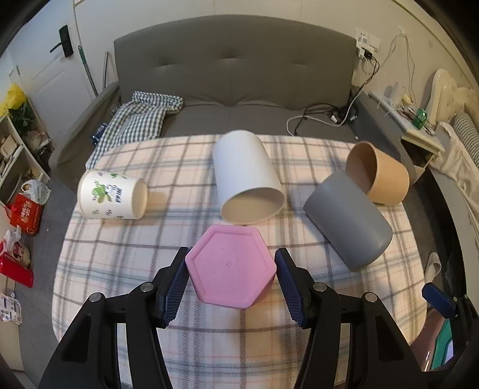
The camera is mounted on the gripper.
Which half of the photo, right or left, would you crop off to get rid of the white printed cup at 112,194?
left
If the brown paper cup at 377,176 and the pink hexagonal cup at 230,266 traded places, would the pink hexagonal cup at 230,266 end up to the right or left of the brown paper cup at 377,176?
right
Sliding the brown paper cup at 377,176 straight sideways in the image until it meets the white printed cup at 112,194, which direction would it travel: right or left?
left
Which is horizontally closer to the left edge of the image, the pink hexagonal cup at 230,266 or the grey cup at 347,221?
the pink hexagonal cup
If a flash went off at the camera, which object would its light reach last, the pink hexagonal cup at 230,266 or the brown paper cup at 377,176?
the brown paper cup
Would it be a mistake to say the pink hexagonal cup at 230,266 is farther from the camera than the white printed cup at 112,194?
yes
